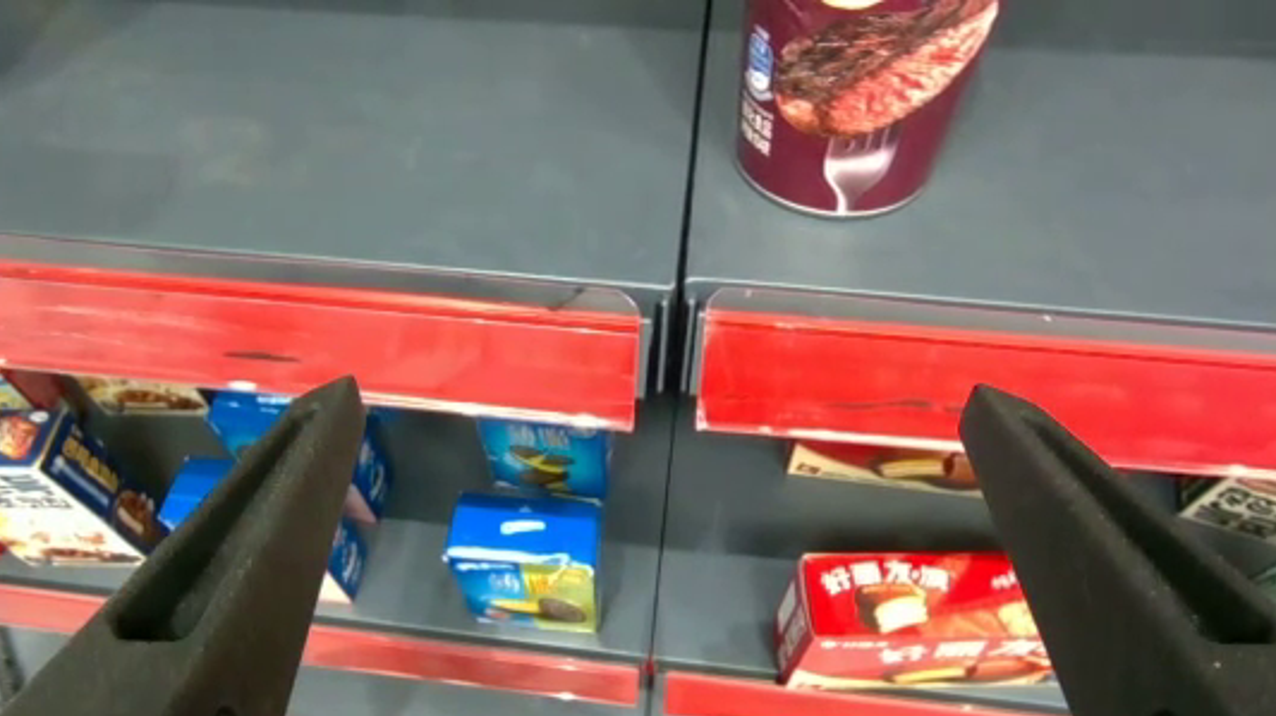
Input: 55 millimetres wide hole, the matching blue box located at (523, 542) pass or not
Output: No
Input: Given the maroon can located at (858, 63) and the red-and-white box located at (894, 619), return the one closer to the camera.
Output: The maroon can
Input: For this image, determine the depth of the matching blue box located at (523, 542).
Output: 515 millimetres
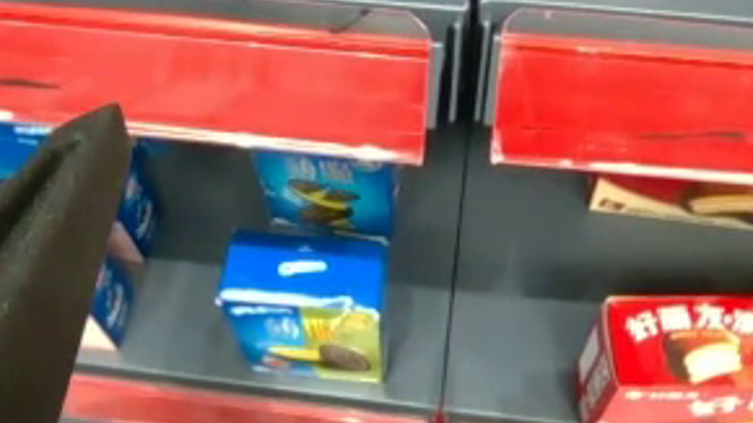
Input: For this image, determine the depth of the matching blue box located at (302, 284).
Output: 514 millimetres
